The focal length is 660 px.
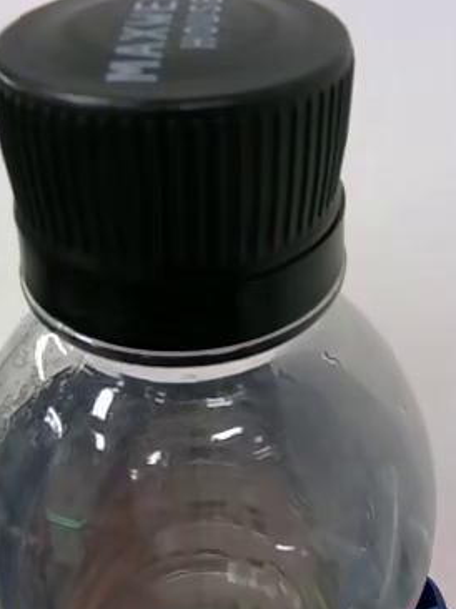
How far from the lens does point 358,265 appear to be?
0.334 meters

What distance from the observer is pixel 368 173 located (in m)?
0.319

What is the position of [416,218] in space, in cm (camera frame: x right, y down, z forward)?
(8.6, -3.9, 30.8)

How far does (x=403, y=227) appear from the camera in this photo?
31.4 cm

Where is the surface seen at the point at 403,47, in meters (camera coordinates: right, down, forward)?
(0.075, -0.110, 0.295)

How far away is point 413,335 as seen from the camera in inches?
12.68

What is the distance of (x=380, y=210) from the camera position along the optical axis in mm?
320

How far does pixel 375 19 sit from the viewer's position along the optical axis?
0.983ft

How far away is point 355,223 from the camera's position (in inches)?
12.98

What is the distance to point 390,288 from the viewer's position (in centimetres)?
32.5

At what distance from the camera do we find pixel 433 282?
31.0 cm

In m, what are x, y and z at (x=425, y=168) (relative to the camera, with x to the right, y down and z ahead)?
(0.088, -0.060, 0.301)
